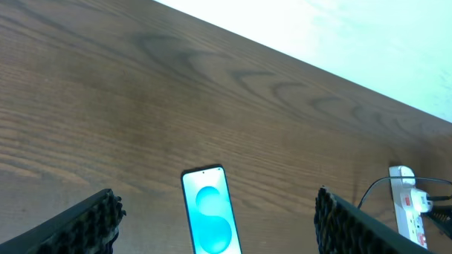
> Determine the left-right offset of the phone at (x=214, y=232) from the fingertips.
left by 9 mm
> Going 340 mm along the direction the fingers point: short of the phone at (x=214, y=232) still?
no
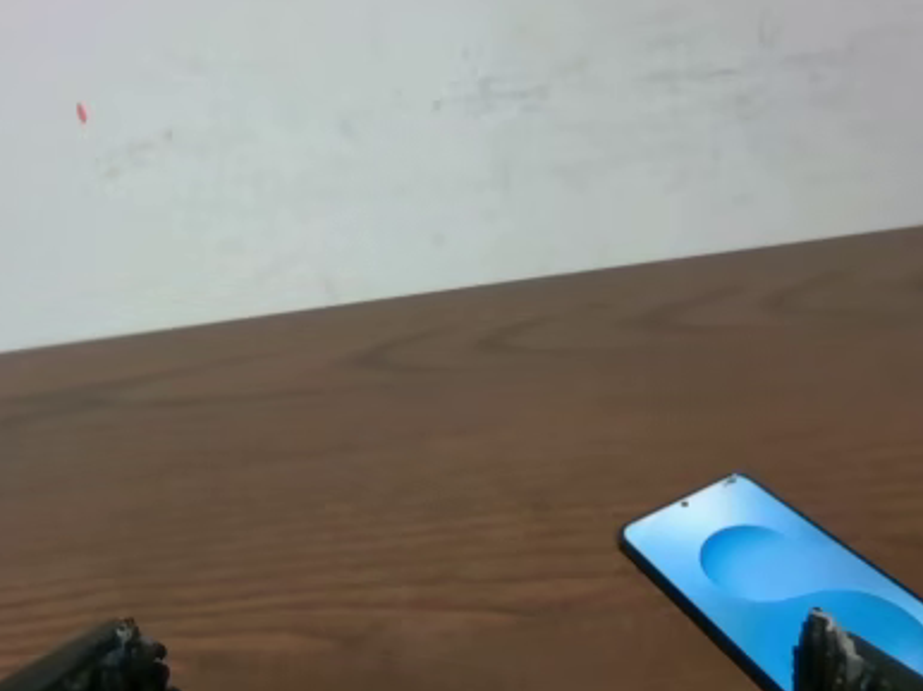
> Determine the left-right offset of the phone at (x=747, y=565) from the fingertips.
right by 110 mm
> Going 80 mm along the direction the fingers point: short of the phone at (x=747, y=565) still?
yes
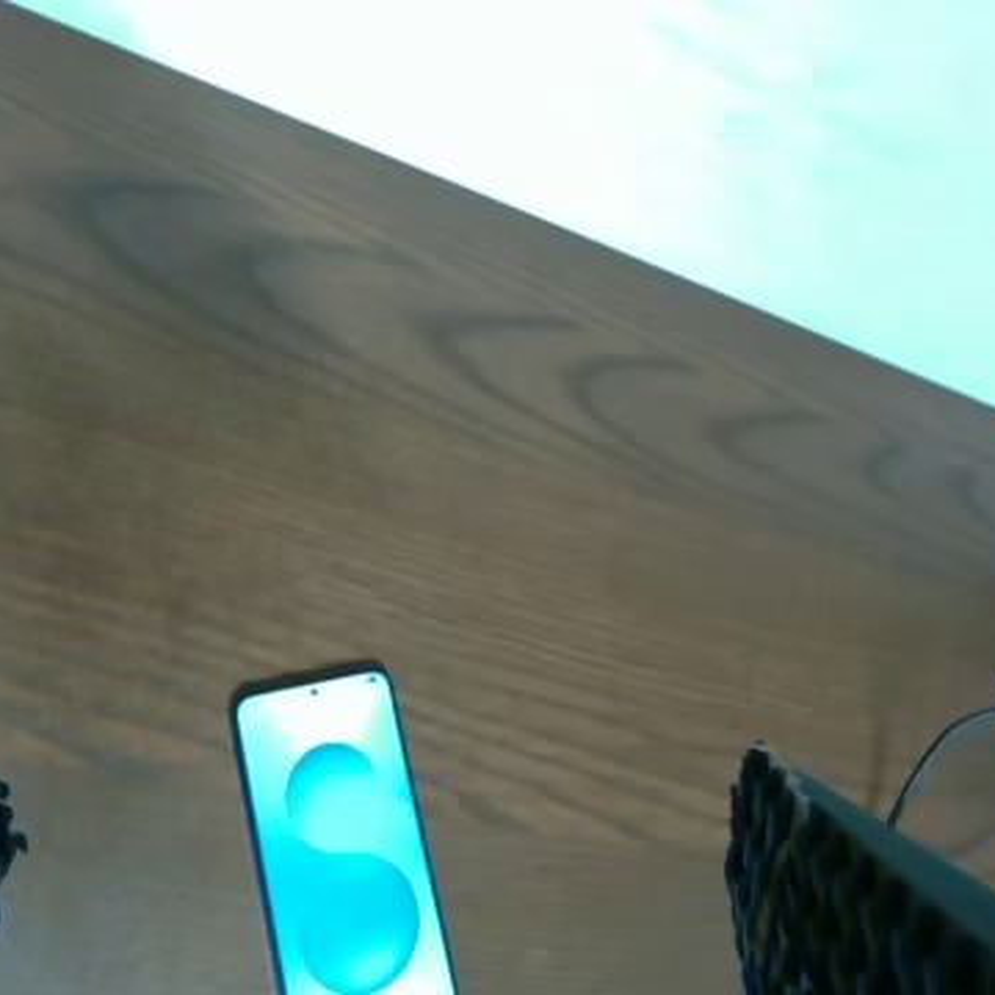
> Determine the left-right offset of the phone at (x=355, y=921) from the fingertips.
left by 9 mm
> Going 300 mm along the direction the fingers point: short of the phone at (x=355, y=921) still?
no
